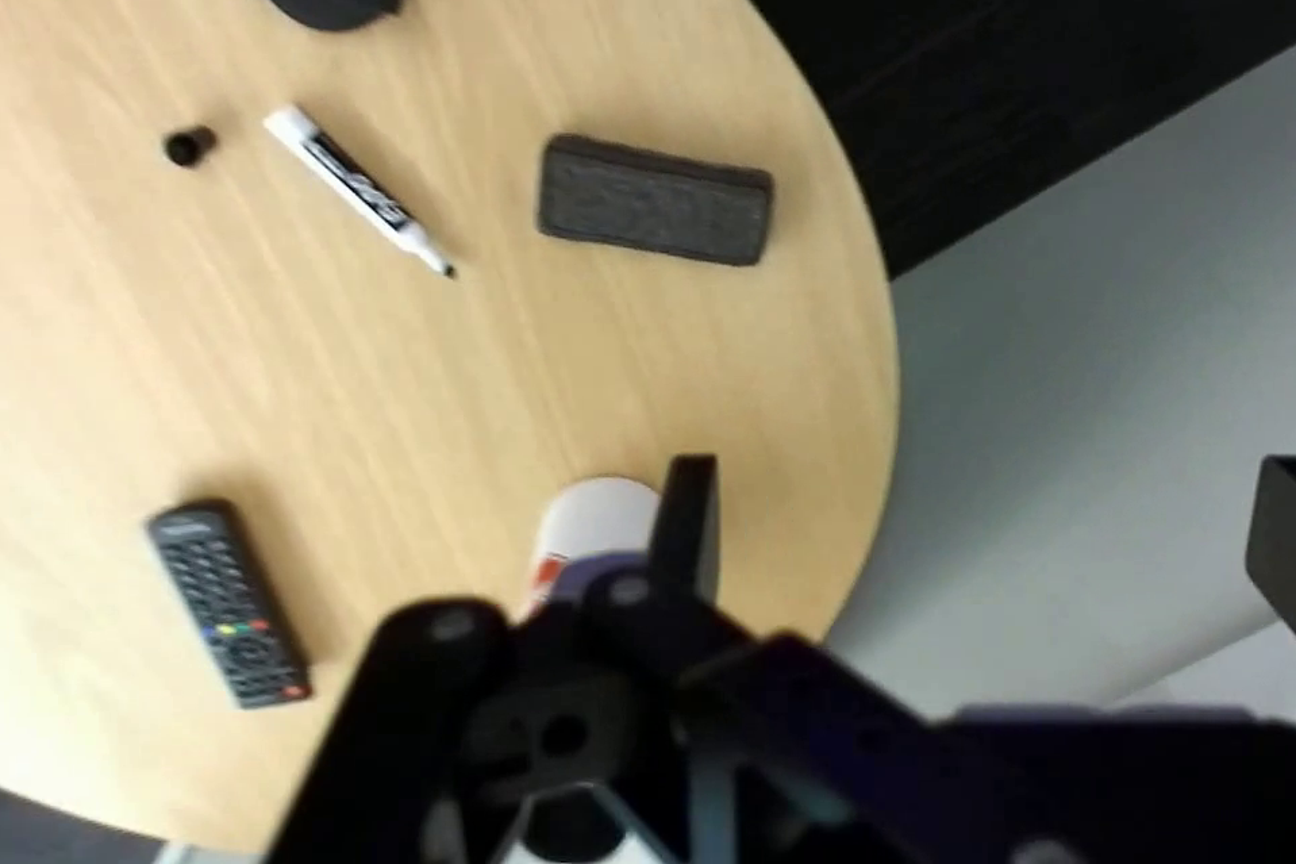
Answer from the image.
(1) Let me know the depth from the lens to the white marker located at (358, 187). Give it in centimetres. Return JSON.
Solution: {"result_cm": 53.1}
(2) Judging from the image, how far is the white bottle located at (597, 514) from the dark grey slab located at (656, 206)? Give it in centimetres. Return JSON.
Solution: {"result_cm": 19.6}
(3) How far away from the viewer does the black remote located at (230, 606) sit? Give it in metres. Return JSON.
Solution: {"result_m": 0.638}
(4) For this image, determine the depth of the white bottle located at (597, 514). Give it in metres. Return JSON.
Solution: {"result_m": 0.609}
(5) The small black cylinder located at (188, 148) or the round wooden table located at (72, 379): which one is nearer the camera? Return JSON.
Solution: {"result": "small black cylinder"}
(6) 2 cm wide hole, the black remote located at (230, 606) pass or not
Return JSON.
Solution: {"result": false}
